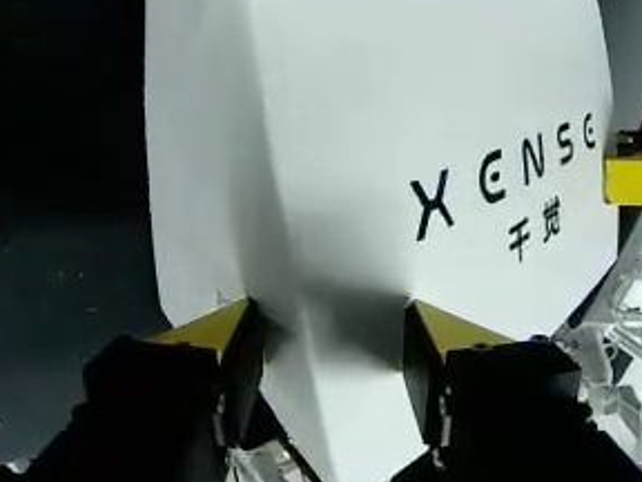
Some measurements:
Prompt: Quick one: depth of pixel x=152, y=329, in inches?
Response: Around 7.5 in

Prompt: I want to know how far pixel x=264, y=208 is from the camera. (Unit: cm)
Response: Around 9.5 cm

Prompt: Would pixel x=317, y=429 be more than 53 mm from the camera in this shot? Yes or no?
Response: Yes

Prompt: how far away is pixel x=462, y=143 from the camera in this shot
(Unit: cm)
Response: Around 12.1 cm

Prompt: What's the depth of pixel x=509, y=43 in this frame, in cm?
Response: Around 13.0 cm

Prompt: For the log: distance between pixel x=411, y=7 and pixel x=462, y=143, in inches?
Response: Around 1.6 in

